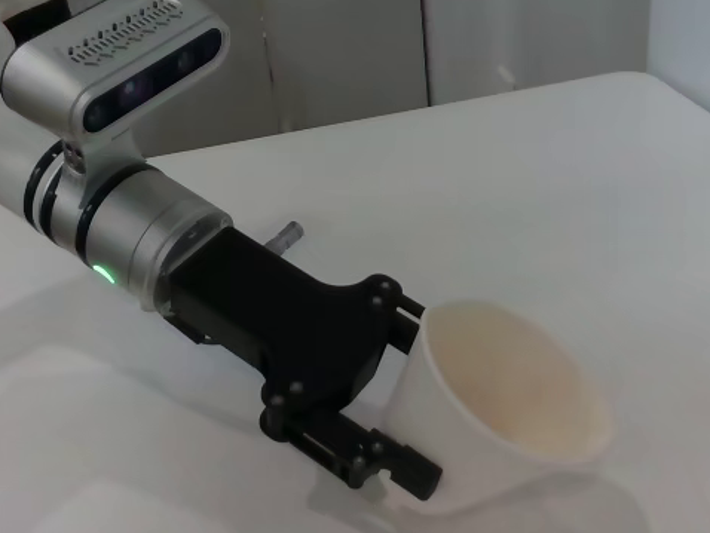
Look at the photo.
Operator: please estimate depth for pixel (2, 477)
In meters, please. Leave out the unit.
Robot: 0.460
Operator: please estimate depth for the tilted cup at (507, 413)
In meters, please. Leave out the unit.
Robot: 0.410
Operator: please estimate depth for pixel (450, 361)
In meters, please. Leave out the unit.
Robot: 0.405
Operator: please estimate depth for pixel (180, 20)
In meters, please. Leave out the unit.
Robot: 0.363
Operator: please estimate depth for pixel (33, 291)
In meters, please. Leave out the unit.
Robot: 0.601
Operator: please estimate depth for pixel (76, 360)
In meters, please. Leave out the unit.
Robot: 0.536
